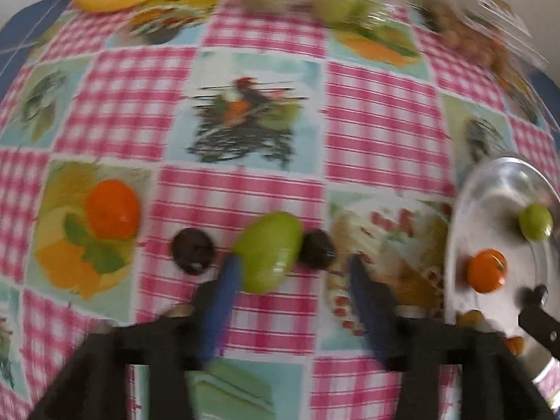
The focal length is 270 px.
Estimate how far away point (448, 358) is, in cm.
6.2
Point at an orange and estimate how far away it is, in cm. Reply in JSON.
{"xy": [111, 203], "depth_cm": 14.3}
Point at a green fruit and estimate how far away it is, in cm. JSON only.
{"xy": [267, 248], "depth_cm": 14.8}
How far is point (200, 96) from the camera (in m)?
0.21
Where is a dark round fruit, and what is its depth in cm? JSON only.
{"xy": [192, 246], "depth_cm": 15.3}
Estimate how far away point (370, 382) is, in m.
0.15
